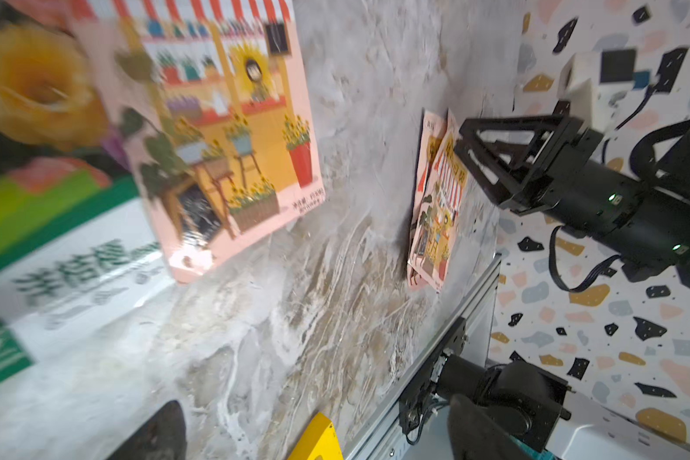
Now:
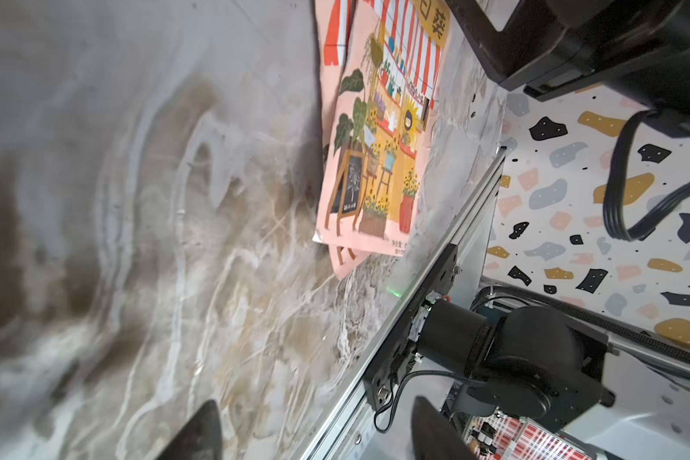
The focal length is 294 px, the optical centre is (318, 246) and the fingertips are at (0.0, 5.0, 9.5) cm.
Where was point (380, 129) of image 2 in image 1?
[435, 221]
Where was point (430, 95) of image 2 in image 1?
[456, 209]
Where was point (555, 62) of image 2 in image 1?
[515, 202]
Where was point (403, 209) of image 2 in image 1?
[441, 266]
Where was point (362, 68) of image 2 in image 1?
[432, 194]
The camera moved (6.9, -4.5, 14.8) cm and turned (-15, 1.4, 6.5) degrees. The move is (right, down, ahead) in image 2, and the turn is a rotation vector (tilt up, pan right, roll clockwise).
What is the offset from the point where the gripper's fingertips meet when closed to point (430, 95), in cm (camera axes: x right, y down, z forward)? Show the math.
Match in image 1: (456, 209)
Lens distortion: small, but non-square pixels can throw off triangulation
Estimated depth ≈ 20.1 cm
Right of the camera ≈ 7.6 cm
Down from the camera ≈ -9.7 cm
From the fingertips = (right, down, depth) − fingertips = (7.6, -9.7, 20.1) − (0.0, 5.0, 9.5) = (7.6, -14.7, 10.6) cm
Between the fingers? no
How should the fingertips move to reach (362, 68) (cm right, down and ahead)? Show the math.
Match in image 1: (432, 194)
Lens distortion: small, but non-square pixels can throw off triangulation
Estimated depth ≈ 13.9 cm
Right of the camera ≈ 2.1 cm
Down from the camera ≈ -7.9 cm
From the fingertips = (right, down, depth) − fingertips = (2.1, -7.9, 13.9) − (0.0, 5.0, 9.5) = (2.1, -12.9, 4.4) cm
Between the fingers? no
